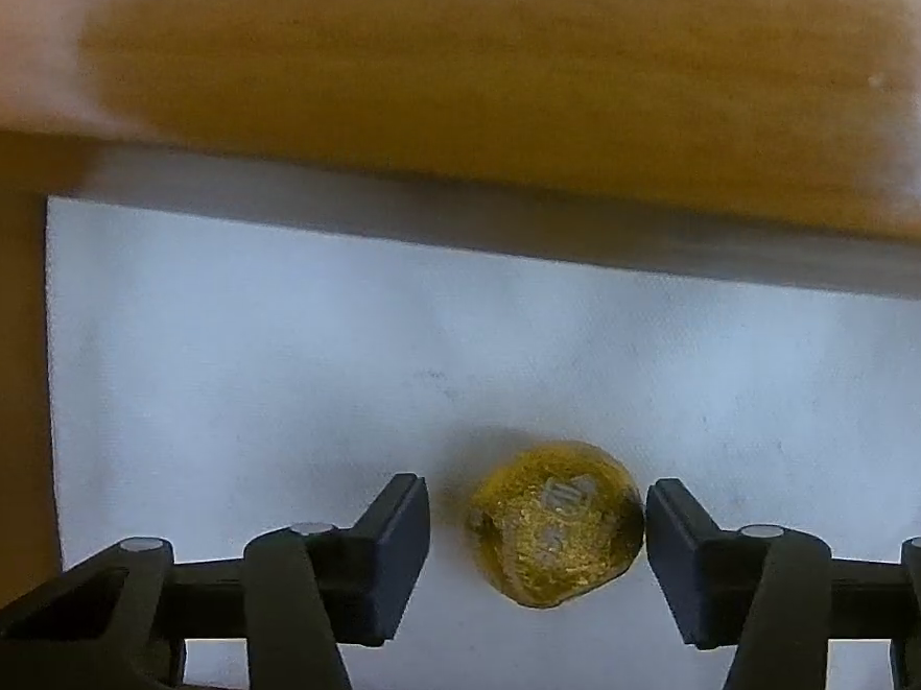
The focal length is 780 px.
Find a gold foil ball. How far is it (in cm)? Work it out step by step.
Position in the image: (555, 524)
Edge pixels: (476, 556), (634, 486)
Size in pixels = √((634 − 476)² + (556 − 486)²) = 173 px
Real size ≈ 3.1 cm
Distance = focal length × real size ÷ size in pixels = 780 × 3.1 ÷ 173 = 14.0 cm
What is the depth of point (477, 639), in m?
0.15
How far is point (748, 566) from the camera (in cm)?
10.0
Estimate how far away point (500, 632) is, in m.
0.15
